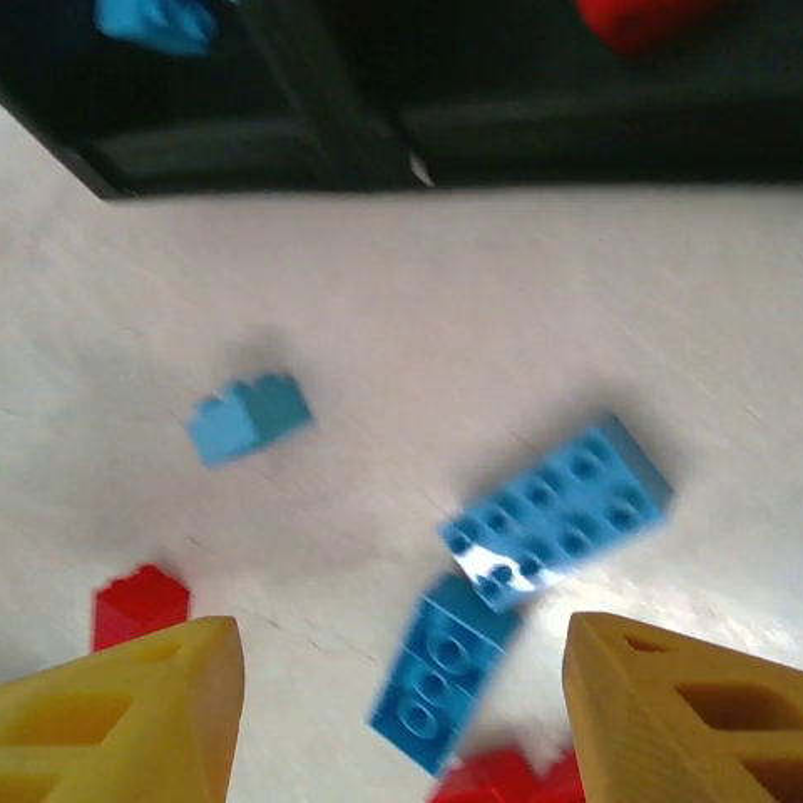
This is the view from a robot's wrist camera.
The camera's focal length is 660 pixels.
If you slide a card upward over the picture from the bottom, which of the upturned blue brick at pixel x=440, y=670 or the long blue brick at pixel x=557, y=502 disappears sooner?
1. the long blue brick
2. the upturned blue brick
2
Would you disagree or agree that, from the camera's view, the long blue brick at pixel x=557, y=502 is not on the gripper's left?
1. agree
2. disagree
1
